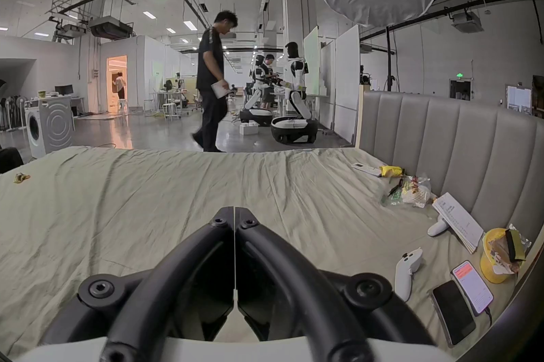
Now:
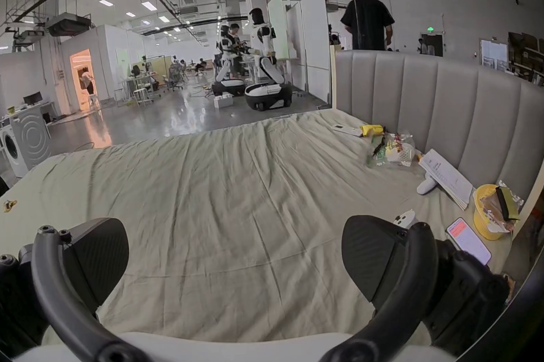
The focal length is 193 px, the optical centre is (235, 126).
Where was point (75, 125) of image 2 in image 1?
[100, 124]
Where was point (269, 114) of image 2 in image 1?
[292, 147]
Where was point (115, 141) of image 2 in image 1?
[136, 147]
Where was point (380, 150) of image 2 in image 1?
[396, 191]
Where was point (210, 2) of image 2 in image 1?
[248, 31]
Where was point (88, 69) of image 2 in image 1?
[123, 75]
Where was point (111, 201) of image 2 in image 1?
[125, 198]
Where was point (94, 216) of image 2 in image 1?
[106, 209]
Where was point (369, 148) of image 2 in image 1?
[386, 188]
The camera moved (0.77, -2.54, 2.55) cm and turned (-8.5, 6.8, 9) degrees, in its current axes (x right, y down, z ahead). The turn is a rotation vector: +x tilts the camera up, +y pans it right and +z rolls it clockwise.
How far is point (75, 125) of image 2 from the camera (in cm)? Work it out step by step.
Same point in image 1: (100, 124)
Lens distortion: too large to triangulate
Estimated depth ≈ 414.9 cm
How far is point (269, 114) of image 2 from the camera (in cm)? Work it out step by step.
Same point in image 1: (292, 147)
Lens distortion: small
Without the rotation = (292, 147) rotated by (8.5, -6.8, -9) degrees = (268, 111)
Parallax in y = 111 − 114 = -3 px, too small to triangulate
Estimated depth ≈ 272.3 cm
